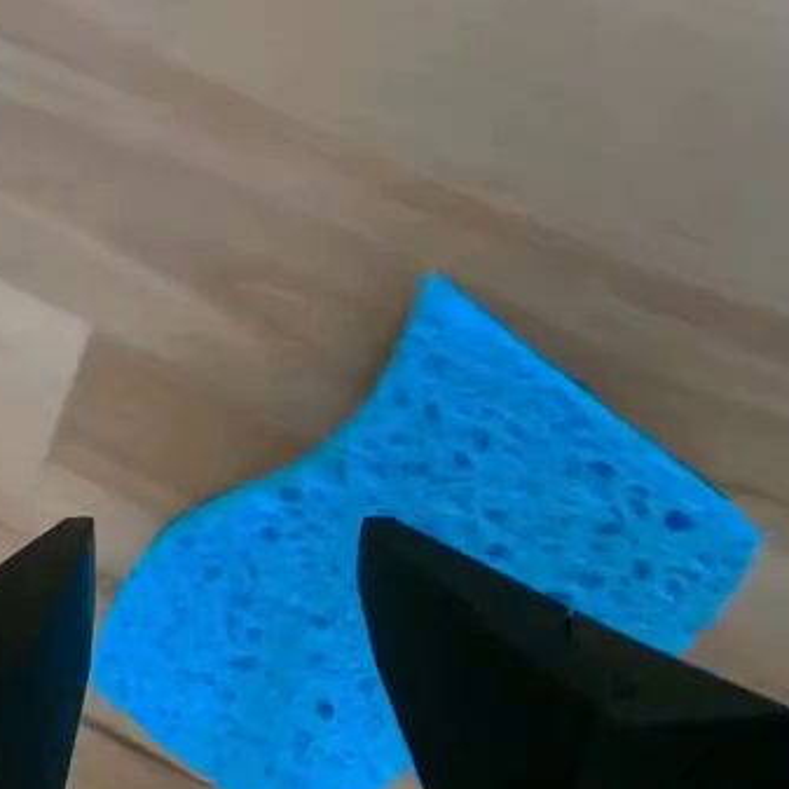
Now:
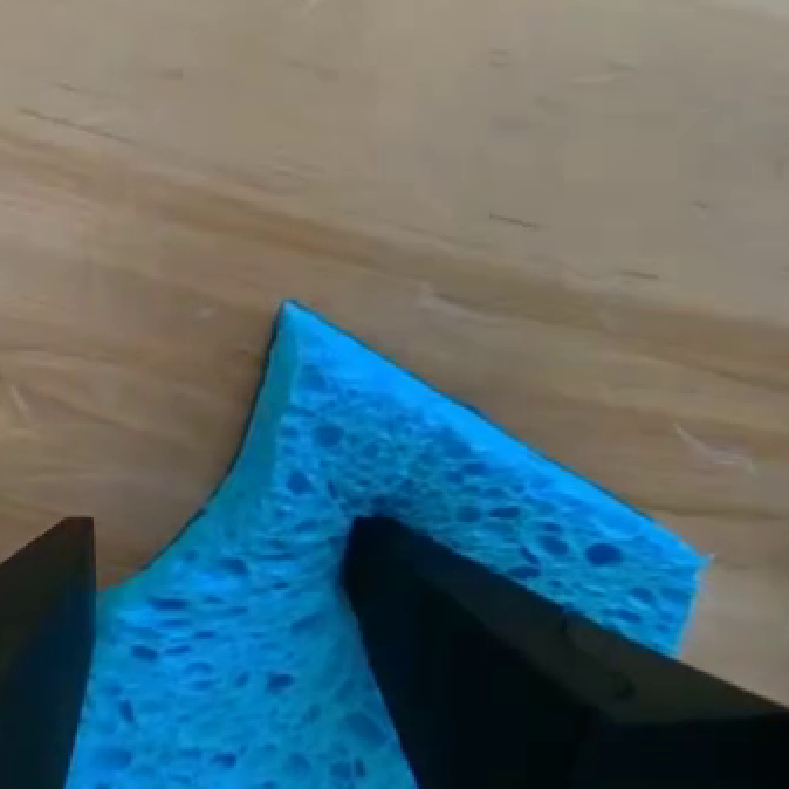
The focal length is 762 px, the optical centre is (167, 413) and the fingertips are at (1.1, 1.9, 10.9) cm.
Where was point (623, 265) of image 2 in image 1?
out of view
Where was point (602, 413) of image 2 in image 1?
[740, 407]
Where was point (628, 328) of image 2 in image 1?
[779, 343]
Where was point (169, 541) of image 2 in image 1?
[318, 440]
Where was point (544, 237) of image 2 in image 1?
[712, 253]
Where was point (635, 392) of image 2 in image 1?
[776, 396]
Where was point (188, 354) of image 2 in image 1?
[386, 304]
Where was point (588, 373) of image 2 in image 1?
[734, 372]
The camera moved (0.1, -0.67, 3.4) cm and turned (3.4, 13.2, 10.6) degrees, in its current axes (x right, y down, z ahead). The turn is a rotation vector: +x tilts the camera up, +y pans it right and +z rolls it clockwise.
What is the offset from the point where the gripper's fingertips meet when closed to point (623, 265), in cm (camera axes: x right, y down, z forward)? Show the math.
In image 1: out of view, so can't triangulate
Depth by eye: about 9.7 cm
Right of the camera = (x - centre x) * depth / focal length = (623 - 167) * 9.7 / 762 = 5.8 cm
Down from the camera = (y - centre y) * depth / focal length = (265 - 413) * 9.7 / 762 = -1.9 cm
From the fingertips = (right, down, depth) - fingertips = (5.8, -1.9, 9.7) - (1.1, 1.9, 10.9) = (4.7, -3.8, -1.2) cm
Between the fingers? no
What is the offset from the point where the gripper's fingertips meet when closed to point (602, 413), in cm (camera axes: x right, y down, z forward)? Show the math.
In image 1: (740, 407)
Lens distortion: small
Corrected for the turn = (740, 407) rotated by (-3.4, -13.2, -10.6) degrees = (497, 373)
Shift in x = 497 - 602 = -105 px
Pixels from centre = 497 - 167 = 330 px
Depth = (focal length * move right - pixels from centre * move ahead) / shift = (762 * 0.1 - 330 * 3.4) / (-105) = (76.2 - 1122) / (-105) = -1045.8 / (-105) = 10.0 cm
Right of the camera = (x - centre x) * depth / focal length = (602 - 167) * 10.0 / 762 = 5.7 cm
Down from the camera = (y - centre y) * depth / focal length = (413 - 413) * 10.0 / 762 = 0.0 cm
From the fingertips = (right, down, depth) - fingertips = (5.7, 0.0, 10.0) - (1.1, 1.9, 10.9) = (4.6, -1.9, -0.9) cm
Between the fingers? no
